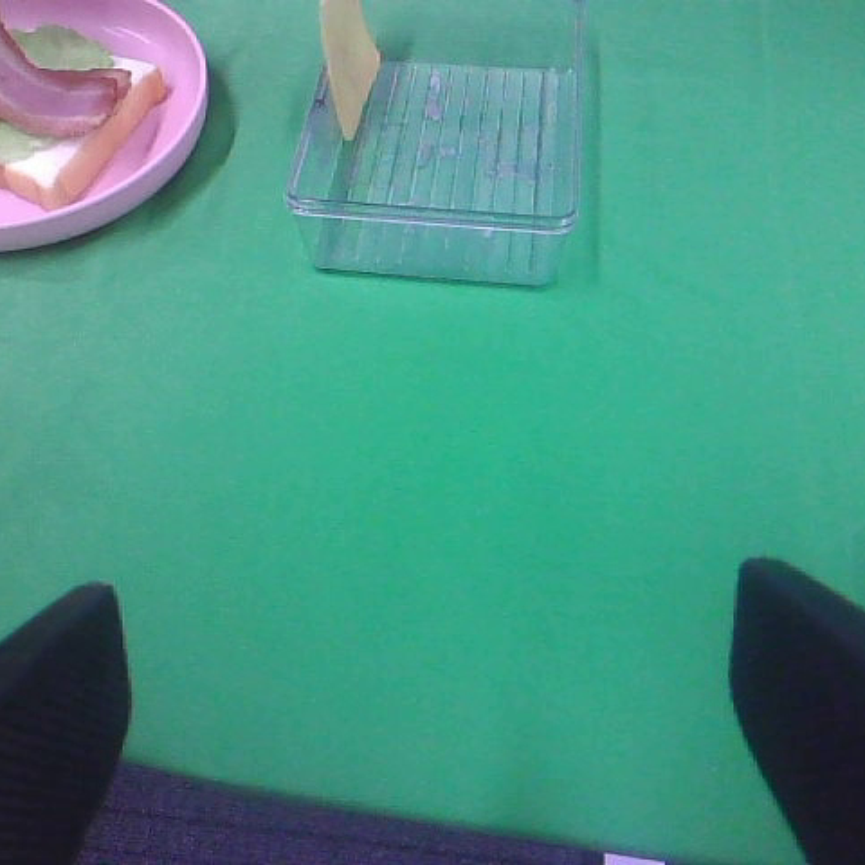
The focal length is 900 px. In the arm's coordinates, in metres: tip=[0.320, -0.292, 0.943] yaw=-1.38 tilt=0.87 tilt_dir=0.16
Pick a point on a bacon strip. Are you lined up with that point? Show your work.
Bacon strip: pixel (58, 103)
Where the gripper would land if it went straight down: (381, 796)
Gap right in the image ≈ -0.170 m
Gap up in the image ≈ 0.335 m
Image right, in the arm's axes = (cos(yaw), sin(yaw)) = (cos(-1.38), sin(-1.38)) = (0.190, -0.982)
Image up, in the arm's axes = (-sin(yaw), cos(yaw)) = (0.982, 0.190)
Move = gap right * image right + gap up * image up = -0.170 * (0.190, -0.982) + 0.335 * (0.982, 0.190) = (0.297, 0.231) m
New position = tip + move = (0.320, -0.292) + (0.297, 0.231) = (0.617, -0.061) m
Distance to move = sqrt(0.297^2 + 0.231^2) = 0.376 m
Lined up (within 0.02 m)? 0.376 >= 0.02, so no
